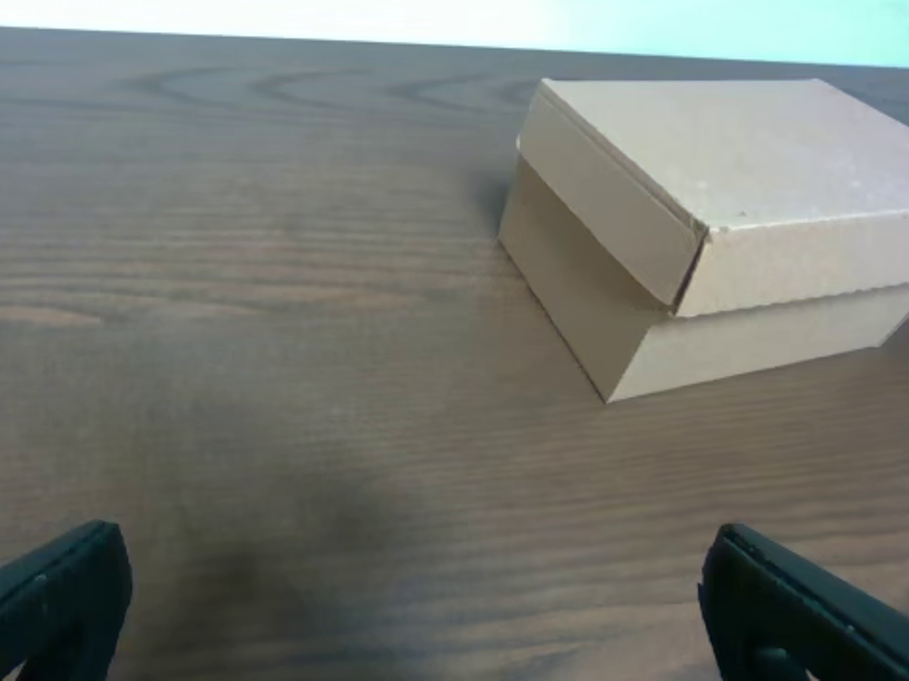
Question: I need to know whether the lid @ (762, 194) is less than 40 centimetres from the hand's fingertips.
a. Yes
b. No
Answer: a.

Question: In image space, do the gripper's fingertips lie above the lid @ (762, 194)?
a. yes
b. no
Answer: b.

